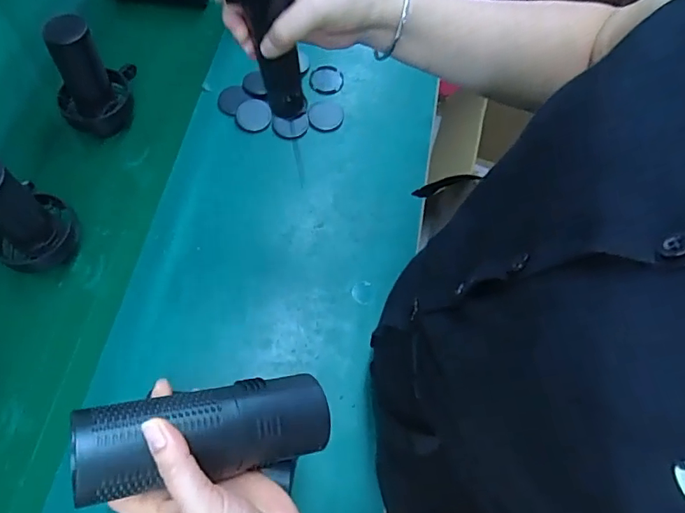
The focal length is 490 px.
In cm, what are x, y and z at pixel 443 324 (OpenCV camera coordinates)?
(5.7, 3.9, 29.8)

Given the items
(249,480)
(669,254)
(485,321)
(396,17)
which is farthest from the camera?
(396,17)

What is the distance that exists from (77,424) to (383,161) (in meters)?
0.520

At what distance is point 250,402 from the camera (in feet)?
1.073

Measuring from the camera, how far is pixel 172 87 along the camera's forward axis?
0.996 metres

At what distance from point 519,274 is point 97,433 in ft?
0.785

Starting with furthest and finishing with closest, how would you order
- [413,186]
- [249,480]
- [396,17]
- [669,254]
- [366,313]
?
[413,186] → [366,313] → [396,17] → [249,480] → [669,254]

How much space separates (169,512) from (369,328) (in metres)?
0.340

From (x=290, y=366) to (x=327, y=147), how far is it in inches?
12.06

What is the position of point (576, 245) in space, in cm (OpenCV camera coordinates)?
(9.5, -0.5, 21.9)

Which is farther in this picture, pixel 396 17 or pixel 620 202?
pixel 396 17

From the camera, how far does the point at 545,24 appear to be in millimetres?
404

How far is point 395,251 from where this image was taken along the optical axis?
0.637 metres

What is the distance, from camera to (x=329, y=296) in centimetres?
60.5

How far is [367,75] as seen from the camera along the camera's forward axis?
73.2 cm

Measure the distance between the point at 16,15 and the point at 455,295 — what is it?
3.584ft

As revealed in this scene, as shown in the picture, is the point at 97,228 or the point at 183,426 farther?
the point at 97,228

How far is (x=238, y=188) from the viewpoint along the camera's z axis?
0.641 metres

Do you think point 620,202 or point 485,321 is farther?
point 485,321

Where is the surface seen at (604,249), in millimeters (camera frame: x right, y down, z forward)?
(101, -3, 209)

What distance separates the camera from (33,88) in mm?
1009

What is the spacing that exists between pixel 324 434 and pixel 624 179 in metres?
0.238

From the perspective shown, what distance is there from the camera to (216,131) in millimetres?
670
